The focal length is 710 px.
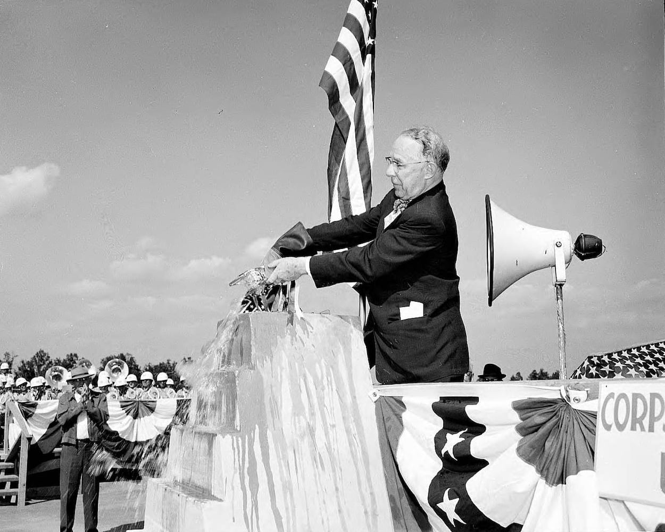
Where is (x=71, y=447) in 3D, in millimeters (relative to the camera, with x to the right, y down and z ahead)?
(-3022, 2100, 8188)

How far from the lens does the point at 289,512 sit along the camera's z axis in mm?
2518

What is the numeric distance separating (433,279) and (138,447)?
10.5 metres

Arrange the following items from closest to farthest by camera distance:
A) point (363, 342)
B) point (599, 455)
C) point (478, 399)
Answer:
1. point (599, 455)
2. point (478, 399)
3. point (363, 342)

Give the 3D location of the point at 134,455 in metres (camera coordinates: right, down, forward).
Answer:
(-3.40, 3.26, 12.20)

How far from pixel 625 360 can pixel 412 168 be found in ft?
8.43

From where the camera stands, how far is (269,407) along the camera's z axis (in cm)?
260

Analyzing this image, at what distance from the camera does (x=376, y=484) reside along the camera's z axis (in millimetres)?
2676

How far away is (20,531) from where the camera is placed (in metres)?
7.94

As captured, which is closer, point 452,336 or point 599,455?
point 599,455

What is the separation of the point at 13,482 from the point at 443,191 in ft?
33.6

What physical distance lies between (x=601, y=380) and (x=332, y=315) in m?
1.14

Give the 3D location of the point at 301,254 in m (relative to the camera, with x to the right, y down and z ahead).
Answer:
(-0.15, -0.06, 3.41)

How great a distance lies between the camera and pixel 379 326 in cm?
308

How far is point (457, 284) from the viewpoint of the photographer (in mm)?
3068

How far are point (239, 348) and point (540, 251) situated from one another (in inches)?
55.3

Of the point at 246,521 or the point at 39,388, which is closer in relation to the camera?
the point at 246,521

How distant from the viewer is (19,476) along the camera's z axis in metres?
10.3

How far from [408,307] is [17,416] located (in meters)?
9.19

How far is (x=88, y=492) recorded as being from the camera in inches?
311

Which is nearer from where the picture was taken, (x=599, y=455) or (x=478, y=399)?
(x=599, y=455)

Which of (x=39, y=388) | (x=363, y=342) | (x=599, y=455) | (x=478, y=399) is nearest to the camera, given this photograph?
(x=599, y=455)

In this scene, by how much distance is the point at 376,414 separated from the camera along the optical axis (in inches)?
110
